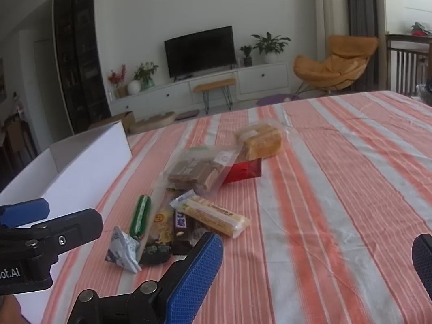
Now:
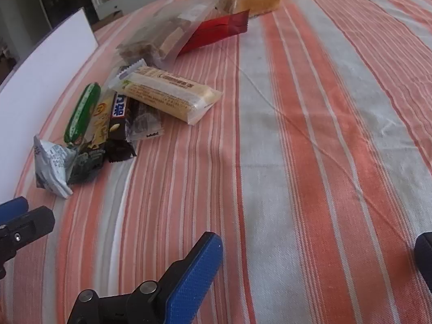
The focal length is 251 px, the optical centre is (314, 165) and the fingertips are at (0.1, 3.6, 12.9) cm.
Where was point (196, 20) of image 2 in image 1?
[226, 165]
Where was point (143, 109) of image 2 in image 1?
[198, 225]
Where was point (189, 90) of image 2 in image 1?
[231, 217]
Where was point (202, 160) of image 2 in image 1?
[242, 259]
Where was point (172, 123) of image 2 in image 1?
[221, 236]
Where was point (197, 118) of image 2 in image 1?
[237, 235]
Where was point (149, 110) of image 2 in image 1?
[203, 226]
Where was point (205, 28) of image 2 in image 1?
[232, 171]
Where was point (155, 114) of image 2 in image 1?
[207, 228]
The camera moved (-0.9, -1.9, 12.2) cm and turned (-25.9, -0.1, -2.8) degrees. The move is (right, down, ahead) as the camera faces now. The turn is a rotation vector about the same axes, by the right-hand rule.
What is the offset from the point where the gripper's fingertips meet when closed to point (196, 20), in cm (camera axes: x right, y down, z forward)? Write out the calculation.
Same point in image 1: (226, 165)
Lens distortion: too large to triangulate
Depth by eye ~ 19.4 cm
Right of the camera ~ -11.5 cm
Down from the camera ~ -14.2 cm
From the fingertips = (right, down, depth) - fingertips = (-11.5, -14.2, 19.4) - (0.1, 3.6, 12.9) = (-11.6, -17.8, 6.5) cm
Would the fingertips close on that exact spot? no
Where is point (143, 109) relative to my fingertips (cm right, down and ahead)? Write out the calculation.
Same point in image 1: (198, 225)
Lens distortion: too large to triangulate
Depth by eye ~ 15.5 cm
Right of the camera ~ -13.1 cm
Down from the camera ~ -4.2 cm
From the fingertips = (right, down, depth) - fingertips = (-13.1, -4.2, 15.5) - (0.1, 3.6, 12.9) = (-13.2, -7.8, 2.6) cm
Would the fingertips close on that exact spot? no
